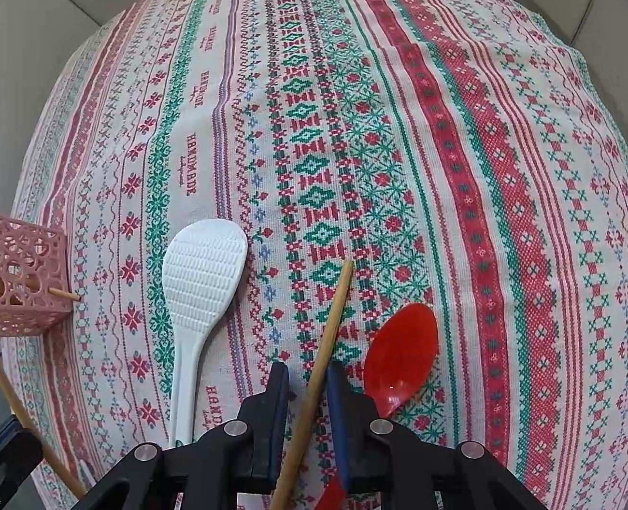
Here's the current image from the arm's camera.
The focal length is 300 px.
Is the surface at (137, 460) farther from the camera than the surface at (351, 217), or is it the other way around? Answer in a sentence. Of the surface at (137, 460) and the surface at (351, 217), the one sitting further away is the surface at (351, 217).
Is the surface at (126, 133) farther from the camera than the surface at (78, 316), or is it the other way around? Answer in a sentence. Of the surface at (126, 133) and the surface at (78, 316), the one sitting further away is the surface at (126, 133).
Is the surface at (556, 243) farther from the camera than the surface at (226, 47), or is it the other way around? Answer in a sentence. Of the surface at (556, 243) and the surface at (226, 47), the one sitting further away is the surface at (226, 47).
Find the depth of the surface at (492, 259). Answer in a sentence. Looking through the camera, the surface at (492, 259) is about 0.115 metres away.
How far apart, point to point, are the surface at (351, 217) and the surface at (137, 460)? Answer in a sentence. The surface at (351, 217) and the surface at (137, 460) sit about 0.123 metres from each other.
